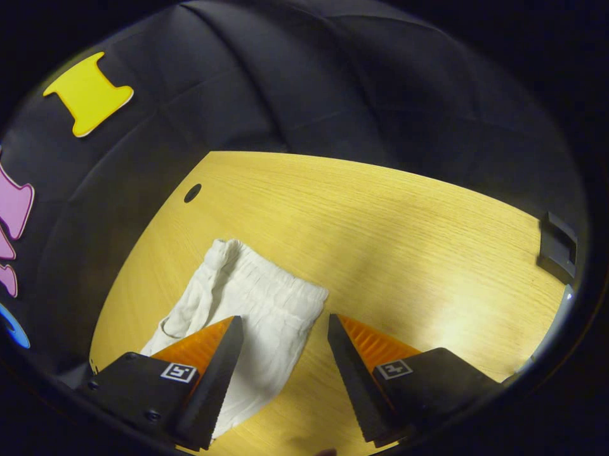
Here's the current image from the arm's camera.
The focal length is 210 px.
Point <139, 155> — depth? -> Close to 0.343 m.
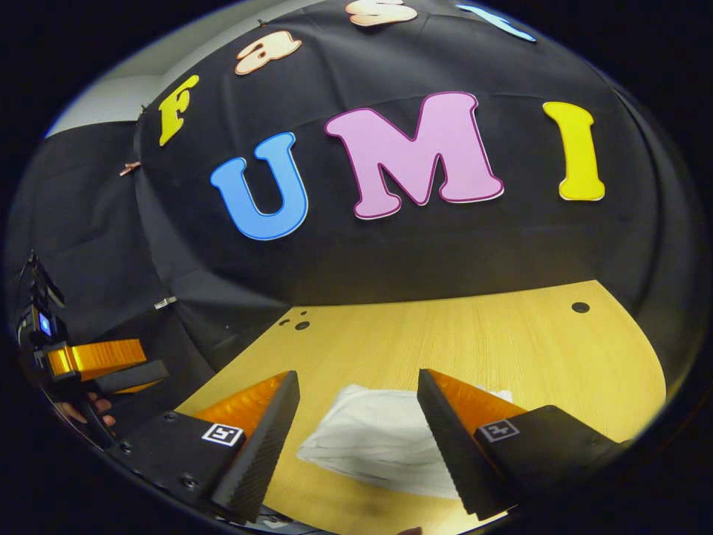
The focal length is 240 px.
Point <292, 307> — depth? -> Close to 0.827 m.
